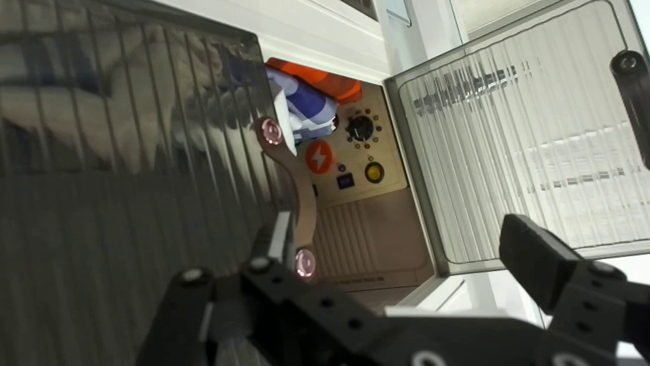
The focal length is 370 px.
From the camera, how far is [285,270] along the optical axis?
114mm

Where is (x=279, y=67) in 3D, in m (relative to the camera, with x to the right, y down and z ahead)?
(-0.038, -0.096, 0.312)

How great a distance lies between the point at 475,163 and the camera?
36.7 centimetres

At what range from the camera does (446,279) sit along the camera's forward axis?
374mm

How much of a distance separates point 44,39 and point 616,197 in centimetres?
39.6

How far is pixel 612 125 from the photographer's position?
1.018ft

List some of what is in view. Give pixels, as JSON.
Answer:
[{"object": "brown strap handle", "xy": [302, 198]}]

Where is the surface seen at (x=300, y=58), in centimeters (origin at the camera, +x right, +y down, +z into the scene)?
(-1.8, -9.1, 27.5)

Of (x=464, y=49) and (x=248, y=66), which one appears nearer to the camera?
(x=248, y=66)

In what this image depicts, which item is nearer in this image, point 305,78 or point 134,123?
point 134,123

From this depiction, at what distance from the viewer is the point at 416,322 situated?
0.301ft

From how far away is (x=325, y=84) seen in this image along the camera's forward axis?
357mm

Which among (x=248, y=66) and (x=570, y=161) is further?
(x=570, y=161)

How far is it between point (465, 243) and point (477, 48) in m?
0.19

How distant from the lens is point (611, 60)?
300 millimetres

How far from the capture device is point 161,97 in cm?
18.0

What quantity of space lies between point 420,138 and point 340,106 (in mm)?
100
